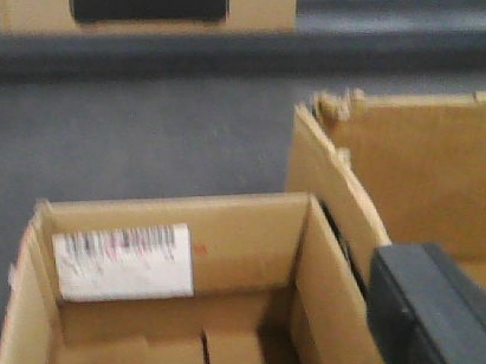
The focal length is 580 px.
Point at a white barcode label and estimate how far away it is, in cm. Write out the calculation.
Location: (123, 259)
Edge pixels: (57, 270), (190, 259)
Size in the image = √((190 − 57)² + (270 − 259)²) = 133 px
Physical size ≈ 9.7 cm
Distance from the camera = focal length × physical size / size in the image = 580 × 9.7 / 133 = 42.3 cm
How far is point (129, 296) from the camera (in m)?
0.445
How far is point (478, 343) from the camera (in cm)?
7.6
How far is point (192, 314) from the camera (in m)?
0.472
